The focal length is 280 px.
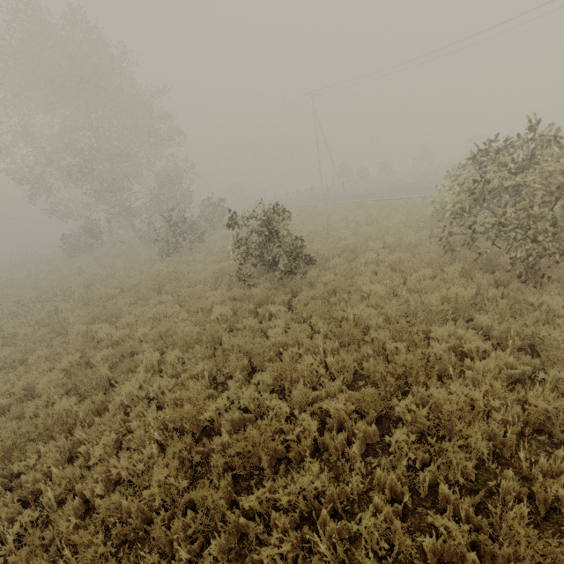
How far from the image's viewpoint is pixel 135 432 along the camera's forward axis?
183 inches

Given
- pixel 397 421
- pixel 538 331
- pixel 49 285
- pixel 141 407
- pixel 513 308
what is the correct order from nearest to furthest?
pixel 397 421, pixel 538 331, pixel 141 407, pixel 513 308, pixel 49 285

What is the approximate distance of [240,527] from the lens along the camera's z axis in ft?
11.2

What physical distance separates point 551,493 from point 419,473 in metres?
1.25

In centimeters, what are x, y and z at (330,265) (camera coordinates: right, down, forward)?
(177, -59, 1019)

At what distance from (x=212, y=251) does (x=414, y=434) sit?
13.5 meters

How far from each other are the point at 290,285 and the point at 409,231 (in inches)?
260

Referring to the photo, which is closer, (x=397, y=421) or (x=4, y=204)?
(x=397, y=421)

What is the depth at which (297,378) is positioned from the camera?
17.8ft

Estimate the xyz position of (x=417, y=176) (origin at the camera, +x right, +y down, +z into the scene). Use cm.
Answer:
(1354, -1054, 2823)

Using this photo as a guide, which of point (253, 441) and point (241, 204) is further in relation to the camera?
point (241, 204)

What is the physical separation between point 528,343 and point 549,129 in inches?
207

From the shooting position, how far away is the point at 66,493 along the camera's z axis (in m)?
4.39

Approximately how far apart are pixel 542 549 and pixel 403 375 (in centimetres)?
257

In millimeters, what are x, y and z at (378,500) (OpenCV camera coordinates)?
(1096, 2487, 3203)

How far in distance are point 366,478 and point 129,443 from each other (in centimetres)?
377

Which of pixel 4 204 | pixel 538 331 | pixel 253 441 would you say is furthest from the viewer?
pixel 4 204

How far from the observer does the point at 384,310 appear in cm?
679

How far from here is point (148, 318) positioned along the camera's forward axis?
8.95m

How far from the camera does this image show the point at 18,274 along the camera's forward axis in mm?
24281

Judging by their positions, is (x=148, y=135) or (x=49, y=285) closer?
(x=49, y=285)

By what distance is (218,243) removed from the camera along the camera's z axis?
18.0 metres

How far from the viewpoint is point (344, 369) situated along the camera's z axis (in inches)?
207
